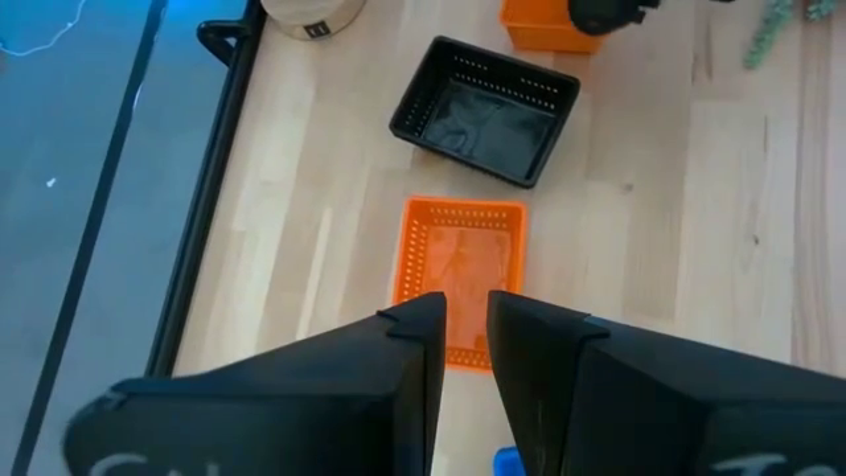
> vertical gripper-frame offset to the black basket seen at (485, 105)?
1.5 inches up in the tool frame.
> How far do I need to slide sideways to line up with the black basket seen at (485, 105)?
2.2 inches right.
> Along the gripper's forward direction, how far do the fingertips have left to the black basket seen at (485, 105)?
I'd say 16.0 inches.
> Would the orange basket seen at (463, 239) remain out ahead of the end effector after it moves 9 inches forward?
yes
